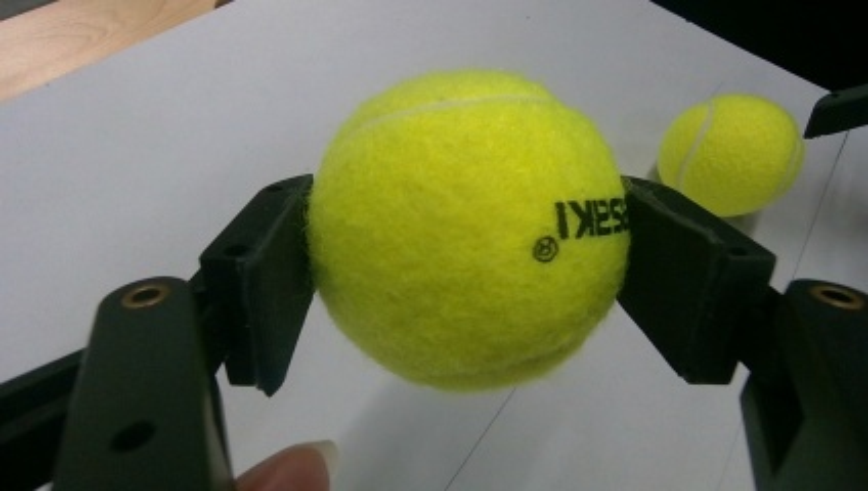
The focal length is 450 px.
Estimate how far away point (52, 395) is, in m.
0.066
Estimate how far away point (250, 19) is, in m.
0.301
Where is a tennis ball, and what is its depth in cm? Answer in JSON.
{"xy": [467, 236], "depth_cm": 7.9}
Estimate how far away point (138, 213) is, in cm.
21.4
